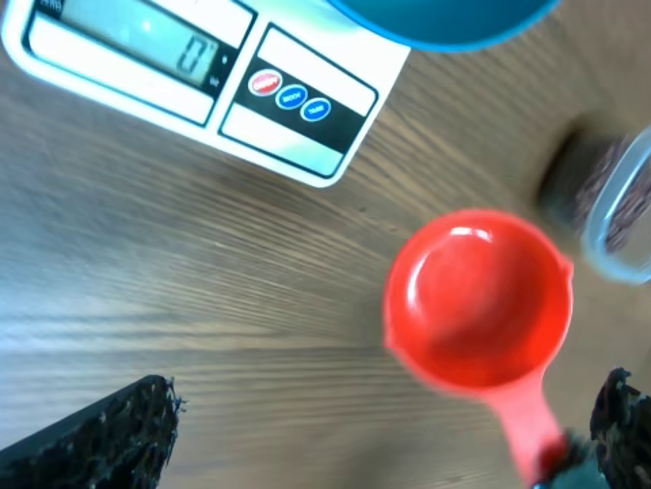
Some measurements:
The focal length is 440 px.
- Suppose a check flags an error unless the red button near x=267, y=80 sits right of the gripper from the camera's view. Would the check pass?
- no
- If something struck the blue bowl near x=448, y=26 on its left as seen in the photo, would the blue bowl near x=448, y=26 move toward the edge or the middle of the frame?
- the edge
